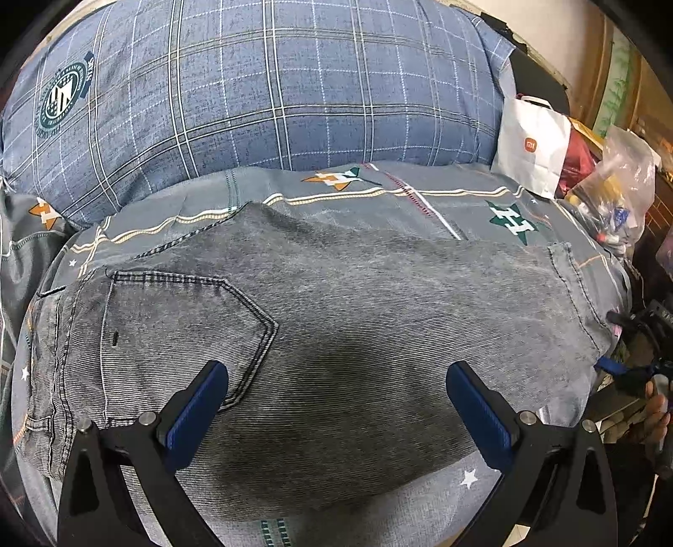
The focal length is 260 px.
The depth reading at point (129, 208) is 11.8 in.
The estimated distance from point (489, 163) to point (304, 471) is 28.5 in.
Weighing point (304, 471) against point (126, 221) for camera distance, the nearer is point (304, 471).
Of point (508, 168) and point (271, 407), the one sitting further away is point (508, 168).
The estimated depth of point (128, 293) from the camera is 5.9 in.
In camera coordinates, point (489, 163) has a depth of 20.8 in.
